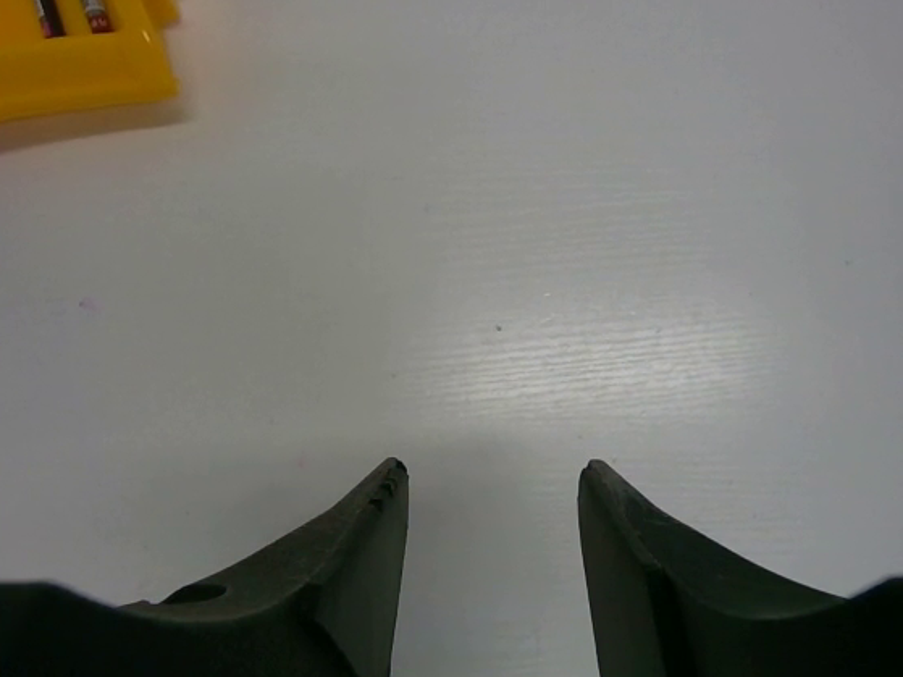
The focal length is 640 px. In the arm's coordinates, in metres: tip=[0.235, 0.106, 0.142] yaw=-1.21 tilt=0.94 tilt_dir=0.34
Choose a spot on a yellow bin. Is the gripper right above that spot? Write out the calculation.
Yellow bin: at (31, 73)
Where the gripper would land: (490, 458)
Offset right in the image ≈ -0.195 m
Offset up in the image ≈ 0.168 m
Image right, in the arm's axes = (cos(yaw), sin(yaw)) = (cos(-1.21), sin(-1.21)) = (0.353, -0.936)
Image up, in the arm's axes = (-sin(yaw), cos(yaw)) = (0.936, 0.353)
Move = offset right * image right + offset up * image up = -0.195 * (0.353, -0.936) + 0.168 * (0.936, 0.353) = (0.088, 0.242) m
New position = tip + move = (0.235, 0.106) + (0.088, 0.242) = (0.323, 0.348) m
Distance to move = sqrt(0.088^2 + 0.242^2) = 0.258 m
Lined up (within 0.02 m)? 0.258 >= 0.02, so no
